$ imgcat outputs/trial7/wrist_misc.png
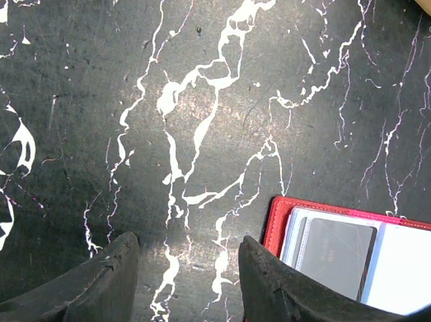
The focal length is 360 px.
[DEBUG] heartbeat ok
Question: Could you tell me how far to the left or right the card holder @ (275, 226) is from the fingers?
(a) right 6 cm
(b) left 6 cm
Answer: a

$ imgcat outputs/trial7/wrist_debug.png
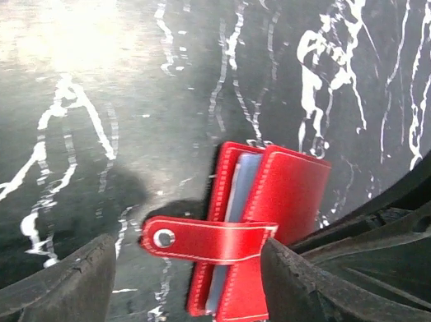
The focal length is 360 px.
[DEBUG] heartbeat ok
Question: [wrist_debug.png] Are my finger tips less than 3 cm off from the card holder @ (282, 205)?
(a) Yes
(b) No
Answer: b

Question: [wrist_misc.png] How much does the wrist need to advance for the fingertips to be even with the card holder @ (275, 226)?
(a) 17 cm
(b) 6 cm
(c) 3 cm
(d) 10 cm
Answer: b

